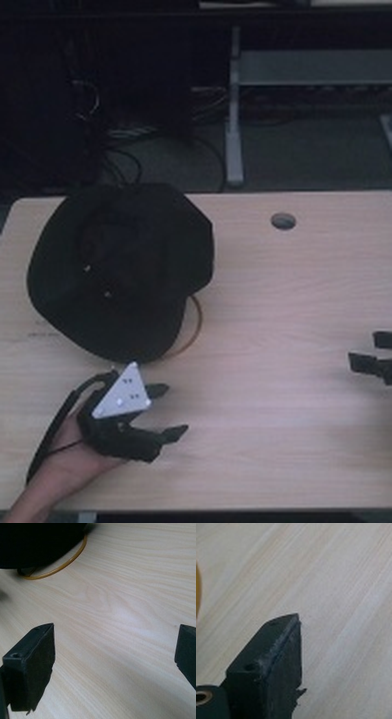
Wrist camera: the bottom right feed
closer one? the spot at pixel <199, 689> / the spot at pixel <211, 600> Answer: spot at pixel <199, 689>
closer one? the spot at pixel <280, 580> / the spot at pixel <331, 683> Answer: spot at pixel <331, 683>
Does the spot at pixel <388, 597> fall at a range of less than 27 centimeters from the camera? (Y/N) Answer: Y
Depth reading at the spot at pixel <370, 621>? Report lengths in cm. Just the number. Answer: 16
